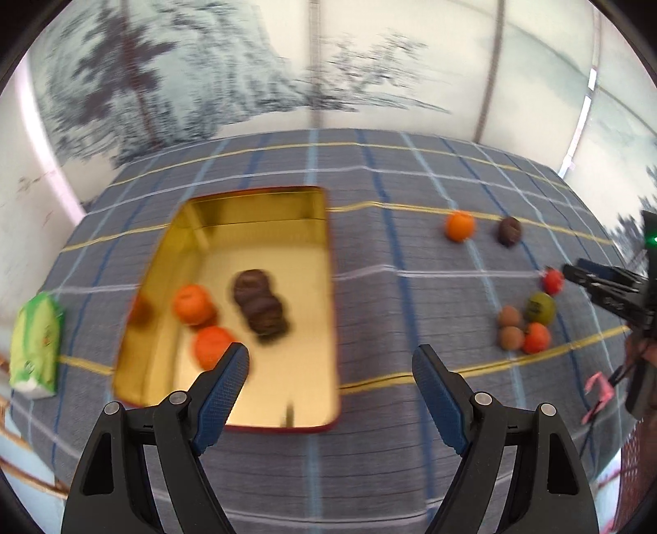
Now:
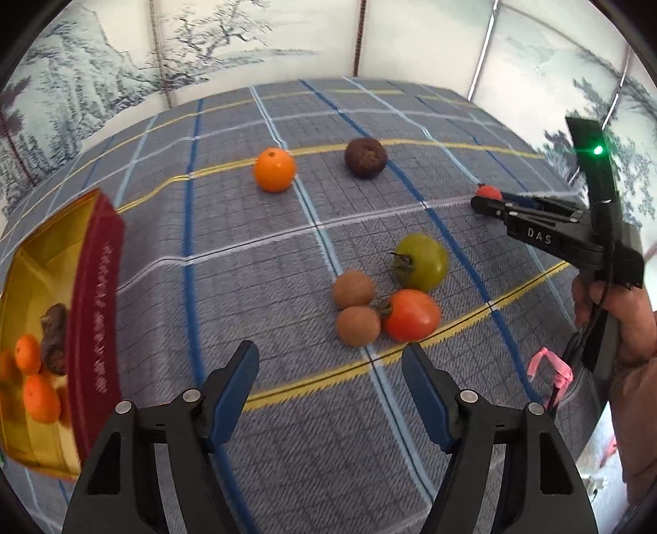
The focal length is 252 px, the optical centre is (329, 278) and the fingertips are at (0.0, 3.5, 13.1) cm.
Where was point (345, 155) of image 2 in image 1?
[498, 227]
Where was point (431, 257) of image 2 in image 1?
[550, 306]
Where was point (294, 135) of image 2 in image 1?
[456, 196]
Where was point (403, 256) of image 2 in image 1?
[537, 303]
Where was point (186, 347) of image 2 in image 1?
[409, 333]
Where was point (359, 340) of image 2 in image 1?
[511, 347]
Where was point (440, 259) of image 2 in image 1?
[553, 309]
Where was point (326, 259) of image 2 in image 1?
[490, 296]
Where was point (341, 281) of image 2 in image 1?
[505, 311]
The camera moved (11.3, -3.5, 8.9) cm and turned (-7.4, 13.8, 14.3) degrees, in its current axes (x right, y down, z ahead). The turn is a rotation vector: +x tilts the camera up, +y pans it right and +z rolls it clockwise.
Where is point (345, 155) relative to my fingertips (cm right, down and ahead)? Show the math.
In image 1: (498, 227)
Lens distortion: too large to triangulate
Estimated depth ≈ 22.1 cm
Right of the camera ≈ 1.5 cm
Down from the camera ≈ -11.7 cm
From the fingertips = (right, down, depth) - fingertips = (1.5, -11.7, 22.1) - (0.0, 3.5, 13.1) = (1.5, -15.2, 9.0) cm
Between the fingers? no
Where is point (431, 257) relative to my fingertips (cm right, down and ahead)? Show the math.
In image 1: (550, 306)
Lens distortion: too large to triangulate
Estimated depth ≈ 14.7 cm
Right of the camera ≈ 6.3 cm
Down from the camera ≈ -1.3 cm
From the fingertips = (right, down, depth) - fingertips = (6.3, -1.3, 14.7) - (0.0, 3.5, 13.1) = (6.3, -4.8, 1.6) cm
Between the fingers? no
